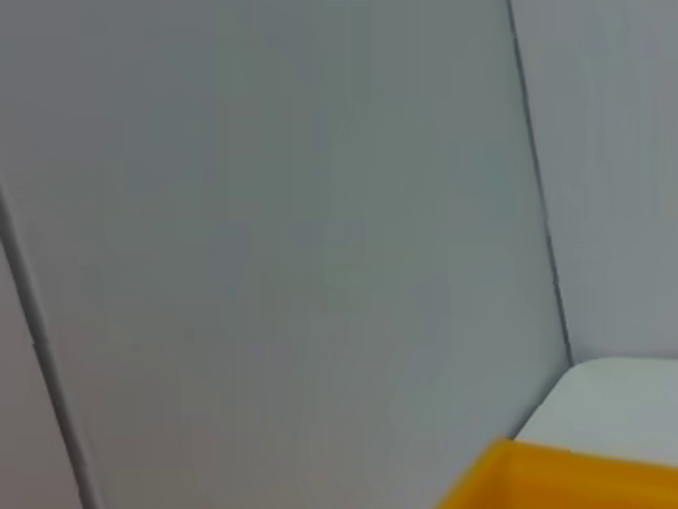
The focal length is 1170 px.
Report the depth value at pixel (210,135). Give it in millimetres. No need to be exact. Return JSON.
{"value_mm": 449}
pixel (415,150) further than 940 millimetres from cam
Return JSON.
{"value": false}
please estimate depth for pixel (333,177)
Give it in millimetres. No need to be exact. Return JSON.
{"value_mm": 526}
